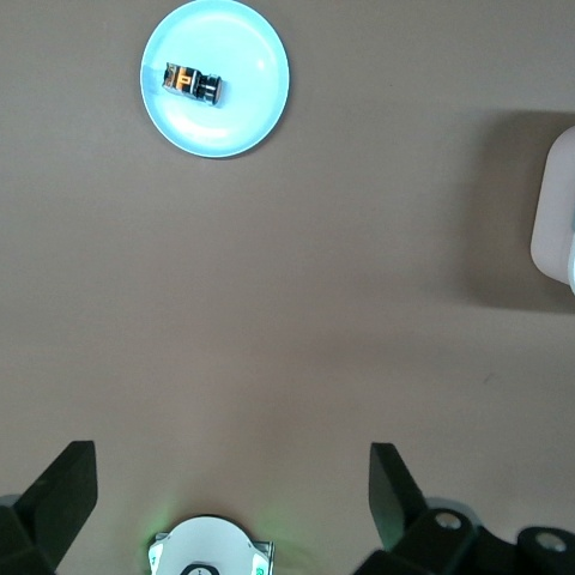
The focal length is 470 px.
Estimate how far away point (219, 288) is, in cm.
64.5
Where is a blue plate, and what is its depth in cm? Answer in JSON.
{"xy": [223, 38], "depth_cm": 57.2}
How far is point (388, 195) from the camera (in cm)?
61.1
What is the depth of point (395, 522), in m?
0.120
